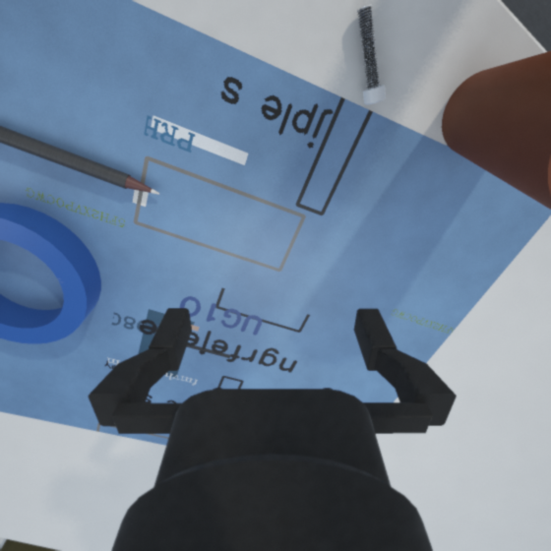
Operator: Tell me the distance between the camera and the cup seen at (506, 124).
Robot: 13.7 centimetres
Operator: Would you say the spot at pixel (49, 296) is behind the pen seen at (71, 160), depth-wise, from the camera's view?
Robot: yes
Operator: For this photo, is the spot at pixel (486, 261) or the bolt seen at (369, 58) closer to the camera?
Robot: the bolt seen at (369, 58)
Operator: Nearer to camera: the spot at pixel (492, 123), or the spot at pixel (405, 487)?
Robot: the spot at pixel (492, 123)
Operator: How much more distant than the spot at pixel (520, 163) is the spot at pixel (355, 249)?
Robot: 11.6 centimetres
Operator: i need the depth for the spot at pixel (391, 204)
Robot: 22.9 centimetres
